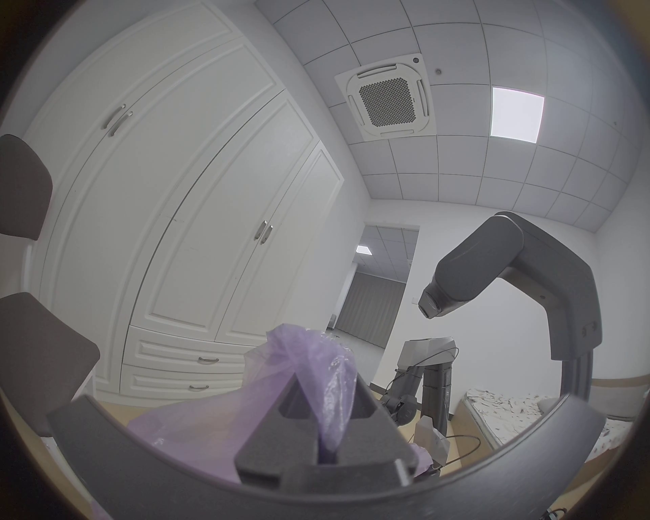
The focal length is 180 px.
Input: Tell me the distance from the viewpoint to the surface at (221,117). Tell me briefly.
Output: The range from the camera to the surface at (221,117) is 54.5 cm.
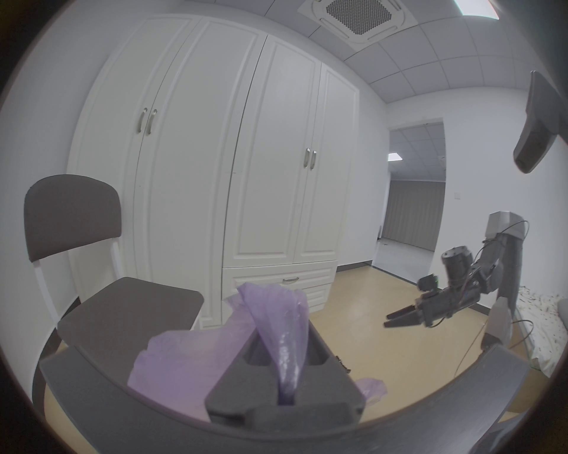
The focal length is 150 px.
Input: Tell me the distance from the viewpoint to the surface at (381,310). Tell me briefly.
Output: The range from the camera to the surface at (381,310) is 114.7 cm.
